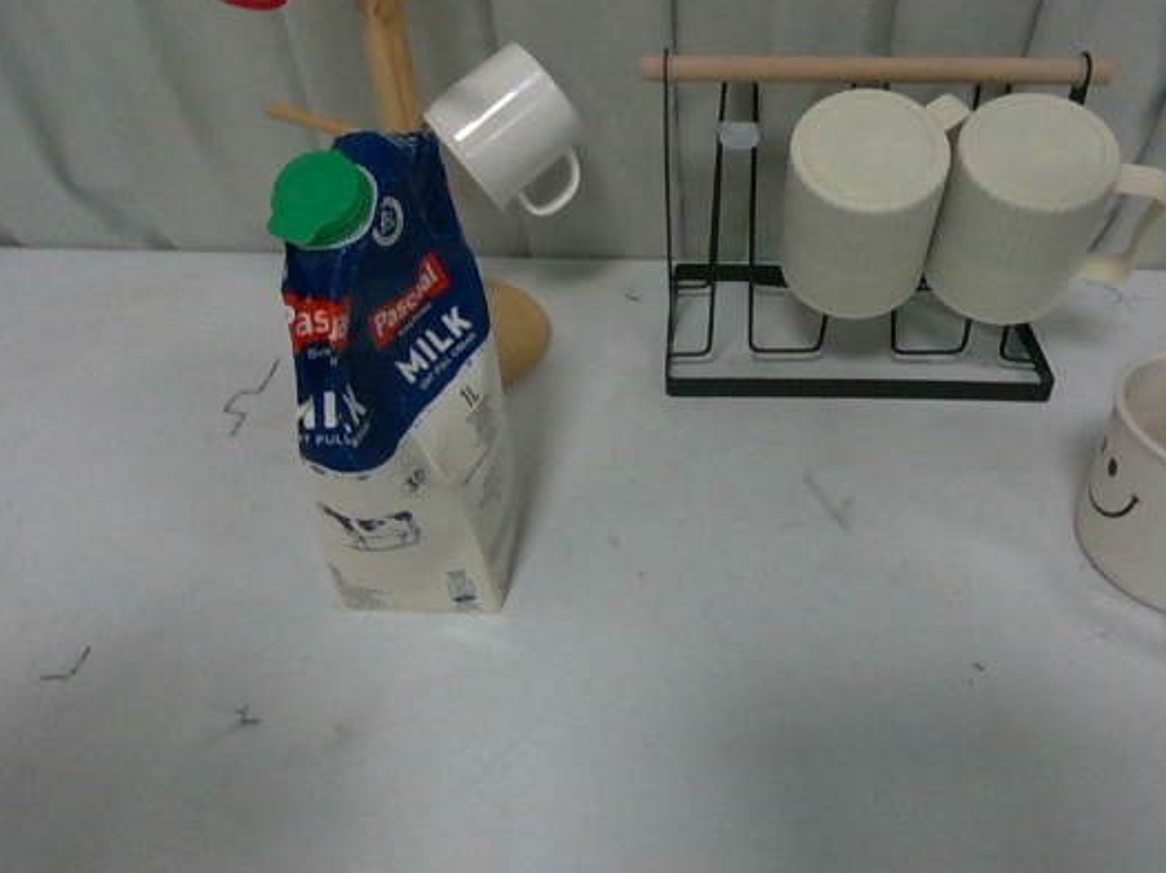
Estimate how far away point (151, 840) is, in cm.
31.7
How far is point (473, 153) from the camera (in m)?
0.473
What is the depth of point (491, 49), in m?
0.517
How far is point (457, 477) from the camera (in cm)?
35.0
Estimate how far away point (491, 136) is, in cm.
48.2
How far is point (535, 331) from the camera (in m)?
0.557
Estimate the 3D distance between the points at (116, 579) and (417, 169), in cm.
24.8
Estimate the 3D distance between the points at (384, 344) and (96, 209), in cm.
42.6
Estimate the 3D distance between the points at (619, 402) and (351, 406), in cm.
22.8
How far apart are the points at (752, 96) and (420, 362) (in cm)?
28.4
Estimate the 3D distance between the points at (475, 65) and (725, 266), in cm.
19.4
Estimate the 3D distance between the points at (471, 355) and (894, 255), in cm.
21.4
